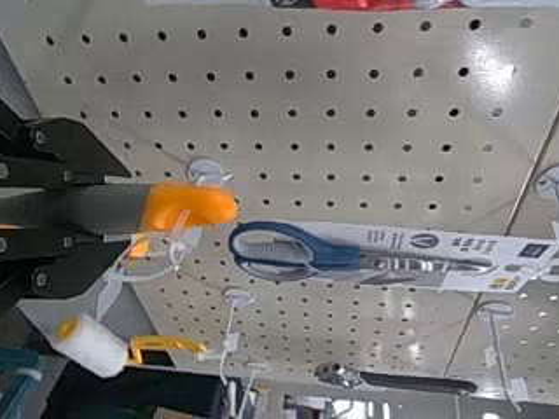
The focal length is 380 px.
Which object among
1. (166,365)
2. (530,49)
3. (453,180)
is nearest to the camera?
(530,49)

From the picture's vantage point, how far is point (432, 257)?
0.802 feet

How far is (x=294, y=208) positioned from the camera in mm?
344

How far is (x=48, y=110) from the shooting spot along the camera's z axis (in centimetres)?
31.4

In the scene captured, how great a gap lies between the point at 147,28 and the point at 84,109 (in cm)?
9.4

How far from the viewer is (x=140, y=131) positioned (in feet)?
1.031

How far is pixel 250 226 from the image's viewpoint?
0.780ft

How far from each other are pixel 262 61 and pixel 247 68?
1.2 cm

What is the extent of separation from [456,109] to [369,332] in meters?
0.297

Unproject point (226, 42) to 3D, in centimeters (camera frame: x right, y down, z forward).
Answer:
(-3.6, -11.3, 25.6)

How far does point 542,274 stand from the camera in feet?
1.168

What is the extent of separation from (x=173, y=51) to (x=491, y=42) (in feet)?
0.683

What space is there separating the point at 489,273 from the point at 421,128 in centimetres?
11.3

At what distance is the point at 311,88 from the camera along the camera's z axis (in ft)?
0.881

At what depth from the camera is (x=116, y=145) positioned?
1.074 ft

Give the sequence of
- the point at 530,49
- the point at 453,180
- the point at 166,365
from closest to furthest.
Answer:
the point at 530,49 → the point at 453,180 → the point at 166,365

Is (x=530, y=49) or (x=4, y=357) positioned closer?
(x=530, y=49)

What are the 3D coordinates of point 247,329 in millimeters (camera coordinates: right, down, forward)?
(-42, 156, 493)

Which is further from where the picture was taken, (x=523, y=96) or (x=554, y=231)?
(x=554, y=231)

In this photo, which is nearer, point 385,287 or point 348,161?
point 348,161

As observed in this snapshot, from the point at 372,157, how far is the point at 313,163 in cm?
4.7

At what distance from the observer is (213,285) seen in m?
0.439

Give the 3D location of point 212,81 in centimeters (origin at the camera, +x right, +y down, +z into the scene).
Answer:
(-4.9, -9.3, 27.6)
